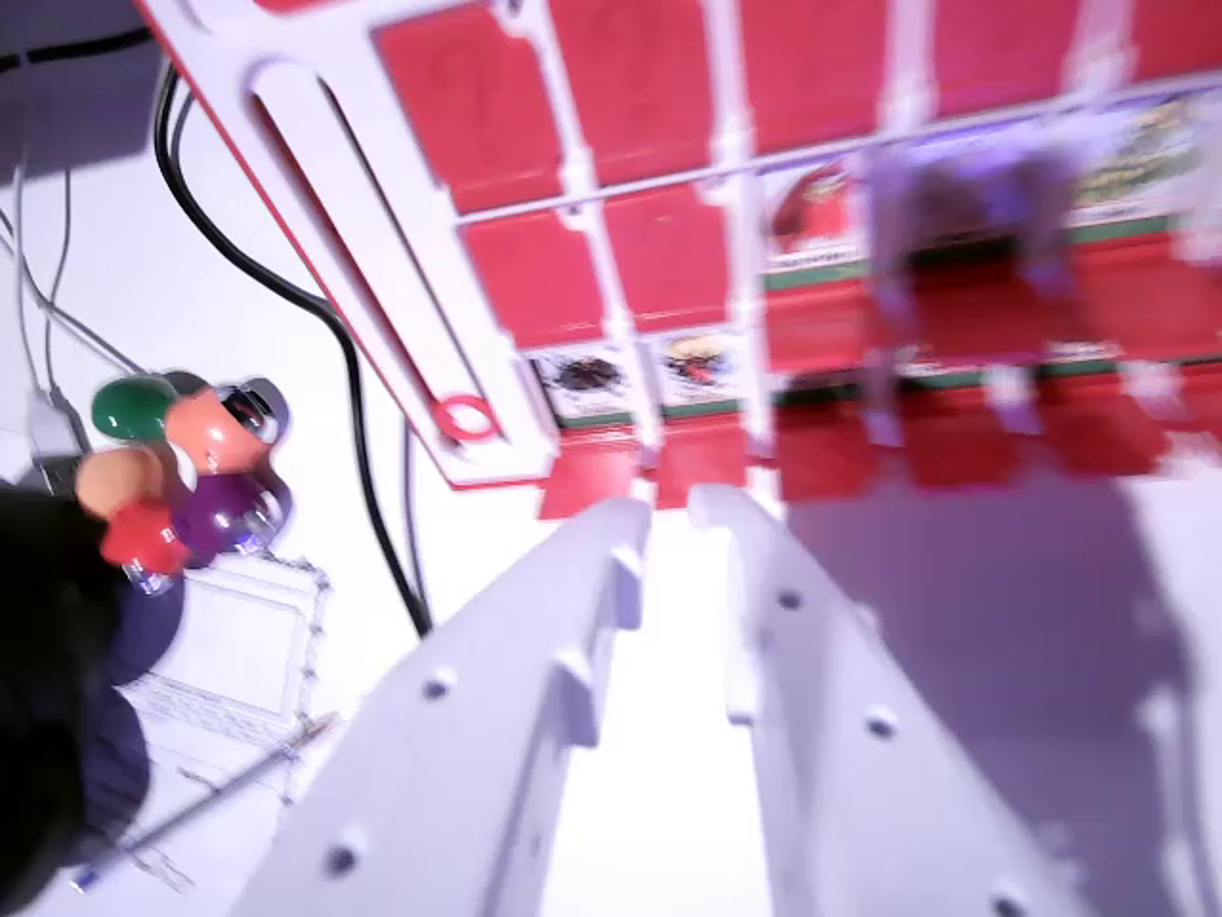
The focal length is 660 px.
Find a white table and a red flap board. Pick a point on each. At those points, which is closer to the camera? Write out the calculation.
White table: at (170, 325), depth: about 25.3 cm
Red flap board: at (669, 213), depth: about 14.2 cm
Comparison: 14.2 < 25.3
Closer to the camera: red flap board
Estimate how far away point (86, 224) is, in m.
0.262
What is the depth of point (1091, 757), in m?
0.186
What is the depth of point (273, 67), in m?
0.126
